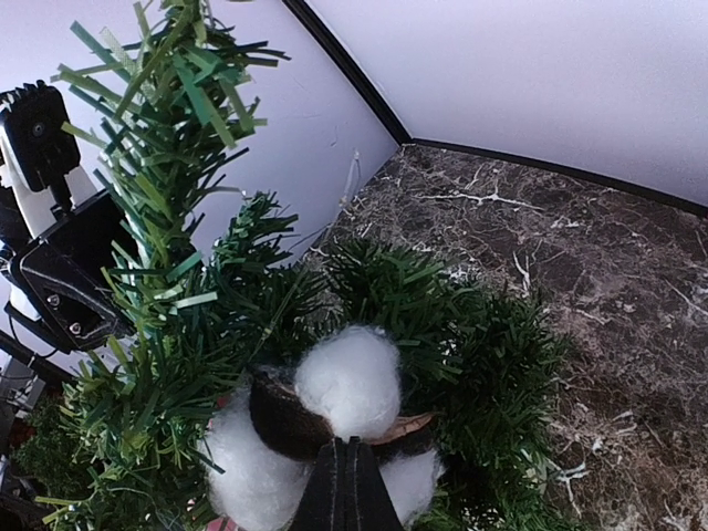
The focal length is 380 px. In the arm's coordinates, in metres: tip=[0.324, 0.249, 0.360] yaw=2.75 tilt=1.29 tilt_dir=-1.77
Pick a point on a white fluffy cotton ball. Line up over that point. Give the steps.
White fluffy cotton ball: at (347, 384)
Where the gripper would land: (540, 514)
Error right in the image ~ 0.010 m (as if seen from straight overhead; perspective puts the point's pixel left of the landing spot)
Error up in the image ~ 0.015 m
Image right, in the arm's axes = (cos(yaw), sin(yaw)) = (cos(2.75), sin(2.75)) = (-0.924, 0.382)
Image up, in the arm's axes = (-sin(yaw), cos(yaw)) = (-0.382, -0.924)
Move = error right * image right + error up * image up = 0.010 * (-0.924, 0.382) + 0.015 * (-0.382, -0.924) = (-0.015, -0.010) m
Target = tip + move = (0.324, 0.249) + (-0.015, -0.010) = (0.309, 0.239) m
Length of the move = sqrt((-0.015)**2 + (-0.010)**2) = 0.018 m
Already lined up (within 0.02 m)? 0.018 < 0.02, so yes
